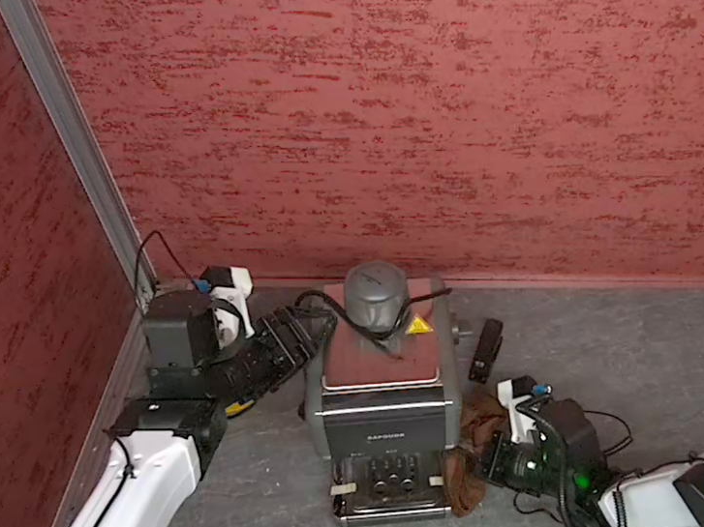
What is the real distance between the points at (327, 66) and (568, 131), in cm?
35.1
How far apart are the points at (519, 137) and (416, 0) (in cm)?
24.5
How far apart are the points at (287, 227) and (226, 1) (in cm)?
37.5
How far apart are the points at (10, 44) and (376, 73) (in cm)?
46.7
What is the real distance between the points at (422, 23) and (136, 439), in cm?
62.7
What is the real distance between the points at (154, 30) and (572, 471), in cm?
77.8
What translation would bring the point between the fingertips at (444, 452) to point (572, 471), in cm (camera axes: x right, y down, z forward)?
14.6, -0.2, -16.6
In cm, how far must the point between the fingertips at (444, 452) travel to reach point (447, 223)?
40.5
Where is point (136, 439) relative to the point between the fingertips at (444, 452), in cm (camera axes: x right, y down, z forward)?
-25.3, -6.5, -37.5
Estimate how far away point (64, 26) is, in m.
0.92
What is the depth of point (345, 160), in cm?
106.1
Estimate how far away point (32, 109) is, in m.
0.95
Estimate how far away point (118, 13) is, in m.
0.90
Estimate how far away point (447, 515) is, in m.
0.95
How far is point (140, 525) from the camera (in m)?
0.51
